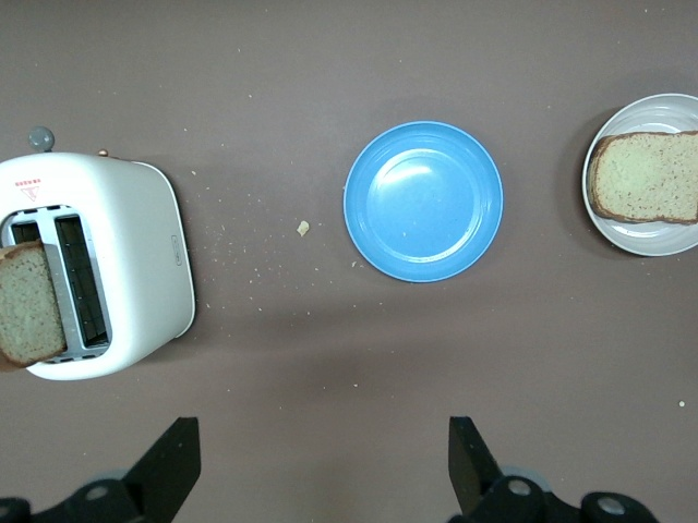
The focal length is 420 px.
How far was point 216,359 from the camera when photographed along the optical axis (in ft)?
1.894

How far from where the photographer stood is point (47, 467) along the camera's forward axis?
1.965 ft

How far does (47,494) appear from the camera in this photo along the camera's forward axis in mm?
604

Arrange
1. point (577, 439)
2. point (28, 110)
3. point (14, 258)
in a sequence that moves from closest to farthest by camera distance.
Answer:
point (14, 258) → point (28, 110) → point (577, 439)

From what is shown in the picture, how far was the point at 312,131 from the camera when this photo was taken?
0.538 metres

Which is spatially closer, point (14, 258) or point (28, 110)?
point (14, 258)

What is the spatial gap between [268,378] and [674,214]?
56.9cm

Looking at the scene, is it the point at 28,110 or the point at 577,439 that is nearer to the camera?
the point at 28,110

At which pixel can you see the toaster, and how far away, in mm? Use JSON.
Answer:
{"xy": [131, 252], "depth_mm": 417}

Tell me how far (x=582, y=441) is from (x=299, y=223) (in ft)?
1.642

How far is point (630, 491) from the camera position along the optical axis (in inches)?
23.71

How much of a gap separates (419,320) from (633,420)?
1.104 feet

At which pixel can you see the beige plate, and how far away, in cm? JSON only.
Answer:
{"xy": [644, 245], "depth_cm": 54.4}

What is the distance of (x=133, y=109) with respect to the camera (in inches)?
21.01

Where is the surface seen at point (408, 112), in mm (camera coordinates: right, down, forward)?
(71, -195, 535)

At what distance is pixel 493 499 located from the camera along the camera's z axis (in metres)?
0.100

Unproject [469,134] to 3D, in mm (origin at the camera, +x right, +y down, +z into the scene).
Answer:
(150, -169, 539)

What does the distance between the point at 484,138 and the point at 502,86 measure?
68 mm

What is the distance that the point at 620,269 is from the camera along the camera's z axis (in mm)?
561
